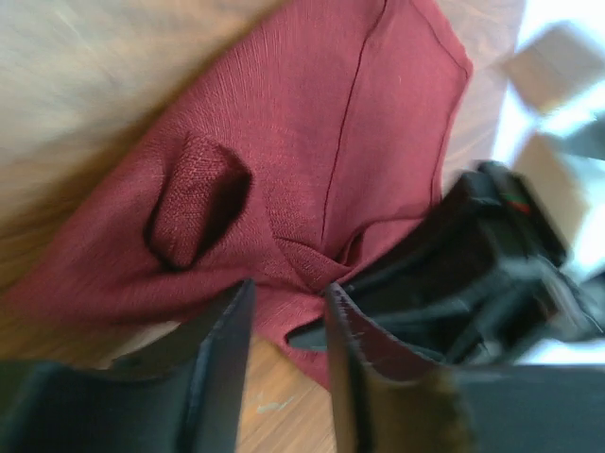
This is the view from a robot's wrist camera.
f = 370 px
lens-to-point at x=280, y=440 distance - 253 mm
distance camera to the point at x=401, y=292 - 167 mm
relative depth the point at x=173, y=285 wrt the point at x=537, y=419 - 103 mm
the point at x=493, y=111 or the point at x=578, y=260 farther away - the point at x=493, y=111
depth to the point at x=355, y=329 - 95 mm
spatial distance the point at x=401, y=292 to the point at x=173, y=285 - 98 mm
